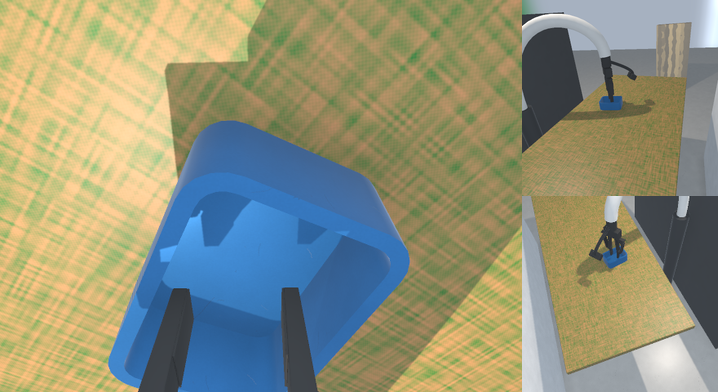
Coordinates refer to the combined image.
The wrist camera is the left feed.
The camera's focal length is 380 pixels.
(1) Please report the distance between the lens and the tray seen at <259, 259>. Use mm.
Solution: Approximately 162 mm.
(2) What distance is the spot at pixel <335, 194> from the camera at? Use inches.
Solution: Approximately 4.6 in.
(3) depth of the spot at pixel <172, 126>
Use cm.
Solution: Approximately 13.3 cm.
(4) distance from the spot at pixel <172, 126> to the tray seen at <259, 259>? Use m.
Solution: Approximately 0.067 m.
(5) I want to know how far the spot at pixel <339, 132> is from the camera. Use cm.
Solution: Approximately 13.5 cm.
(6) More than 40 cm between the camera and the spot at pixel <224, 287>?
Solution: No.
